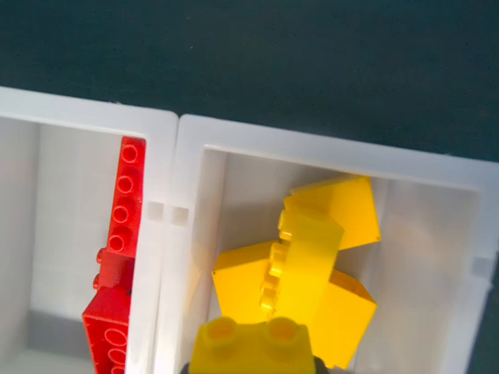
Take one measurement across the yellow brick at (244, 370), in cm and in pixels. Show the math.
Real size ≈ 3.2 cm
Opposite edges: (189, 370), (314, 371)
Apparent size = √((314 − 189)² + (371 − 370)²) = 125 px
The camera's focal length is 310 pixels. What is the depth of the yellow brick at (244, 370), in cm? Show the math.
Depth = focal length × real size ÷ apparent size = 310 × 3.2 ÷ 125 = 7.9 cm
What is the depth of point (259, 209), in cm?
18.9
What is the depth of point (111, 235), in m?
0.17
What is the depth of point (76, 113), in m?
0.12
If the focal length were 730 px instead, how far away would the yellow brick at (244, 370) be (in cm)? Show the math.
Depth = focal length × real size ÷ apparent size = 730 × 3.2 ÷ 125 = 18.7 cm
